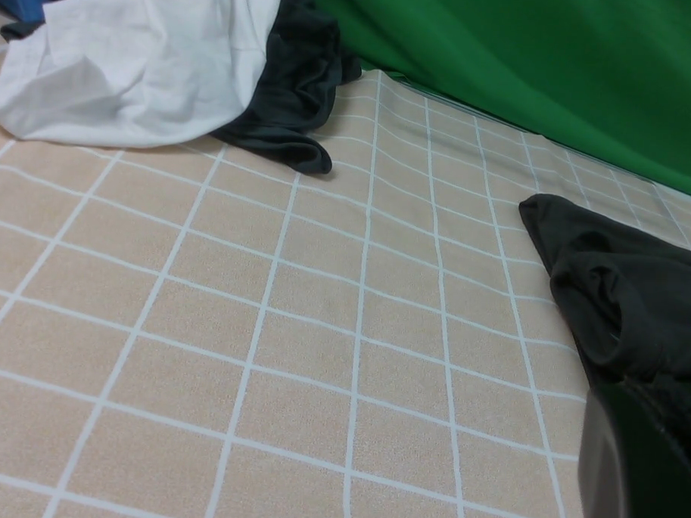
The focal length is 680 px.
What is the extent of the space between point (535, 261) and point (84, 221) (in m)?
0.28

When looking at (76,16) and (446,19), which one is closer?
(76,16)

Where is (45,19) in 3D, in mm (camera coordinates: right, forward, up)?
(-184, 432, 147)

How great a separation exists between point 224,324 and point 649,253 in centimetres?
32.2

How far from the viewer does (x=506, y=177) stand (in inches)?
21.30

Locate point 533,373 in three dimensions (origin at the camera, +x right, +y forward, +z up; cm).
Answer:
(9.8, 35.3, -6.0)

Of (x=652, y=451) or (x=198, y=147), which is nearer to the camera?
(x=652, y=451)

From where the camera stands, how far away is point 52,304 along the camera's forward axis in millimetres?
281

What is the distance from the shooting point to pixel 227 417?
266 millimetres

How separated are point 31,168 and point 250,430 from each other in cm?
17.9

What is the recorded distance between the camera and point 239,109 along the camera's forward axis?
16.85 inches

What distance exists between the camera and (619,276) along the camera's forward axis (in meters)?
0.39

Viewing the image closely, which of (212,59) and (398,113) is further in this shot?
(398,113)

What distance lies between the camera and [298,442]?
0.878ft

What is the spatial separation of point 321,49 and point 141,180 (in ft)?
0.68

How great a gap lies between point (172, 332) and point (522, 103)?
45.0 cm

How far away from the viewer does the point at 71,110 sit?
37.4 centimetres

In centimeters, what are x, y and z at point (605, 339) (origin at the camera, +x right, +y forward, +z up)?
(14.1, 36.7, -4.4)

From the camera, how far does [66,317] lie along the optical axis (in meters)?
0.28

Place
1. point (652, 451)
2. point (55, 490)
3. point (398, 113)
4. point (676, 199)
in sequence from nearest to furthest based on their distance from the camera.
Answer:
point (652, 451) → point (55, 490) → point (398, 113) → point (676, 199)

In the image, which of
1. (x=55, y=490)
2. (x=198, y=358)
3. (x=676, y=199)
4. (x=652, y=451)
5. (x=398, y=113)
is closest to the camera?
(x=652, y=451)

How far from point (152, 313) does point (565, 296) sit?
241 mm

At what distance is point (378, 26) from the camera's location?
0.60 m
